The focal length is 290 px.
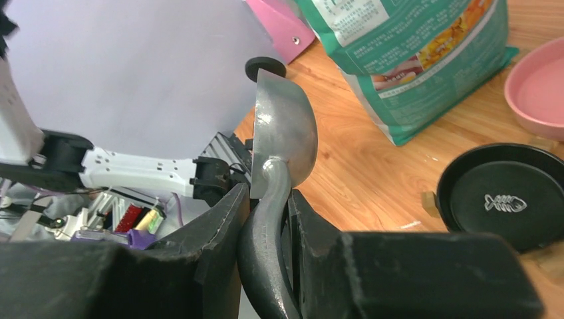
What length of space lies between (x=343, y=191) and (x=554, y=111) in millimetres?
292

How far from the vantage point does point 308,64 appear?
74.0 cm

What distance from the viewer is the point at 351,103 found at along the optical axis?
0.582 metres

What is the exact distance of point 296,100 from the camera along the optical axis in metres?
0.174

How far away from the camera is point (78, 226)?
4.016ft

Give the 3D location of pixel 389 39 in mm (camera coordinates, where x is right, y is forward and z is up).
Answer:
(117, 302, 126)

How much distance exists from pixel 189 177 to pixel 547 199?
0.512 m

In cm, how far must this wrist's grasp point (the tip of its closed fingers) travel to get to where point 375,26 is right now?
23.4

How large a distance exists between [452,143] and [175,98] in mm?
665

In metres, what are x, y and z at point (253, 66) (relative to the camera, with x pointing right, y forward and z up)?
(-0.064, 0.721, 0.232)

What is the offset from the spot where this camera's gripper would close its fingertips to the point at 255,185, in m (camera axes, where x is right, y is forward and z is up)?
(-0.007, 0.006, 0.003)

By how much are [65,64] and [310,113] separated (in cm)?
69.9

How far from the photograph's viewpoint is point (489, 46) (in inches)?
13.98

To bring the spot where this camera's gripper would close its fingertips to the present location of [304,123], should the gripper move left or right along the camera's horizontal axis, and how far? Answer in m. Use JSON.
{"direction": "right", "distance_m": 0.021}

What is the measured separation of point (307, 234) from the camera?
8.2 centimetres

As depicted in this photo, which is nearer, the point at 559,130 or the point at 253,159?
the point at 253,159

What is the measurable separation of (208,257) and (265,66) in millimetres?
700

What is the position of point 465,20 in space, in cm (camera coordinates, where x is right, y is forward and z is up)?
(20.3, 30.7, 14.9)

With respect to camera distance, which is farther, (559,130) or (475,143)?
(475,143)

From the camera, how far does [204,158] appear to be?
571 millimetres

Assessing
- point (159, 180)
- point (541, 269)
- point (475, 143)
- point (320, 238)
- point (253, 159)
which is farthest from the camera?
point (159, 180)

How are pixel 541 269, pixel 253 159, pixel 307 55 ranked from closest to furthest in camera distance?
pixel 253 159
pixel 541 269
pixel 307 55

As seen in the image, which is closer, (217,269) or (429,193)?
(217,269)

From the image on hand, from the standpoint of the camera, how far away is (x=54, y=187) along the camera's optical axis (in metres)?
0.495

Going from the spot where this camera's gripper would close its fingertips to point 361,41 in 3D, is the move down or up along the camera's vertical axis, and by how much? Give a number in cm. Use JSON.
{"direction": "up", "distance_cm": 14.3}

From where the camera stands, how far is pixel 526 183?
0.318 meters

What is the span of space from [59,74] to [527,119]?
852 millimetres
